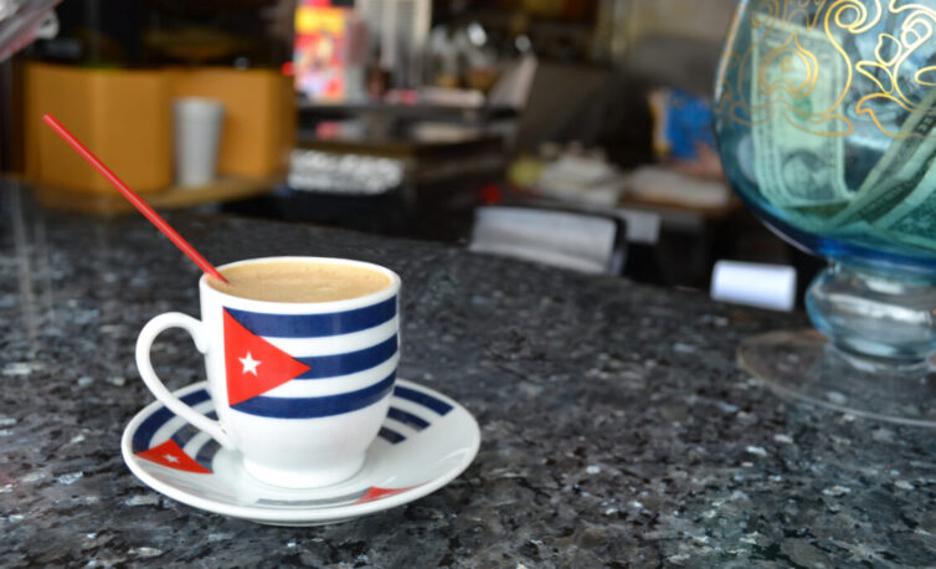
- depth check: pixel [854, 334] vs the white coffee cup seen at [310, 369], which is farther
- pixel [854, 334]
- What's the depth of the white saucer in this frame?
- 49.3 cm
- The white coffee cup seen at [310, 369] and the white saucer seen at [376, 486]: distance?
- 5.4 cm
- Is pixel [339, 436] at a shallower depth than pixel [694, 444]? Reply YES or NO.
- YES
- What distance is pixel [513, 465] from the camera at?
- 55.0 cm
